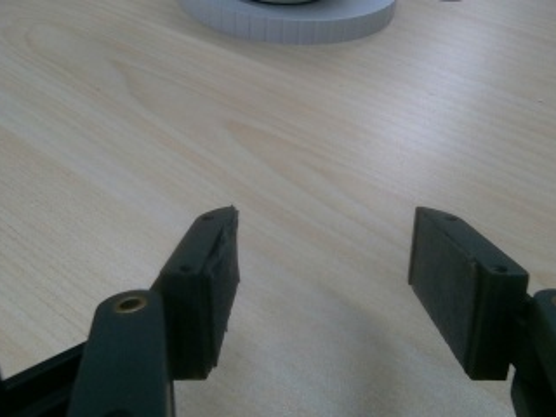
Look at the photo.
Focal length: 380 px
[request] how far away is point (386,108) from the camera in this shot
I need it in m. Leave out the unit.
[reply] 0.197
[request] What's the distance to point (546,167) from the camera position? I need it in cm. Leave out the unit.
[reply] 17.2
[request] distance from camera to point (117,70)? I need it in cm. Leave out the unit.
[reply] 20.8
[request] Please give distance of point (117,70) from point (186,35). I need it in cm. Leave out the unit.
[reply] 5.4
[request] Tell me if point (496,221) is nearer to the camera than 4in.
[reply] no
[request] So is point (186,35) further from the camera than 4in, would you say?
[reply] yes
